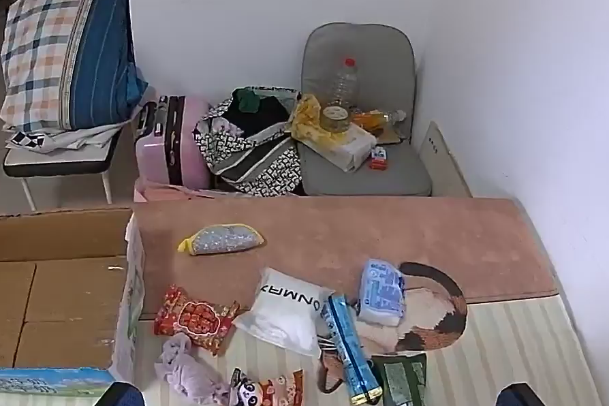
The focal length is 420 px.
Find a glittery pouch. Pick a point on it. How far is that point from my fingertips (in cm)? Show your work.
Where the fingertips would meet: at (322, 380), depth ≈ 12.9 cm
Glittery pouch: at (221, 239), depth ≈ 65.2 cm
Forward = object depth - fingertip depth = 65.2 - 12.9 = 52.3 cm
Right of the fingertips ≈ -15.5 cm
Down from the fingertips ≈ -7.7 cm
Straight-line distance = sqrt(forward^2 + right^2 + down^2) = sqrt(52.3^2 + (-15.5)^2 + (-7.7)^2) = 55.1 cm
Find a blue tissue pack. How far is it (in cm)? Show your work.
Location: (381, 294)
Edges: (359, 290), (404, 295)
Apparent span = sqrt((404 - 359)^2 + (295 - 290)^2) = 45 px
Real span ≈ 7.2 cm
Distance = focal length * real span / apparent span = 420 * 7.2 / 45 = 67.2 cm
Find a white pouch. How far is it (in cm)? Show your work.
Location: (285, 311)
Edges: (274, 345), (298, 279)
Apparent span = sqrt((298 - 274)^2 + (345 - 279)^2) = 70 px
Real span ≈ 10.1 cm
Distance = focal length * real span / apparent span = 420 * 10.1 / 70 = 60.6 cm
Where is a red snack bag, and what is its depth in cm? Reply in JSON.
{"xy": [193, 317], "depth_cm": 56.9}
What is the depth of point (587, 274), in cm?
65.5
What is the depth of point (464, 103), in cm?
106.3
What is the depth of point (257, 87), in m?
1.351
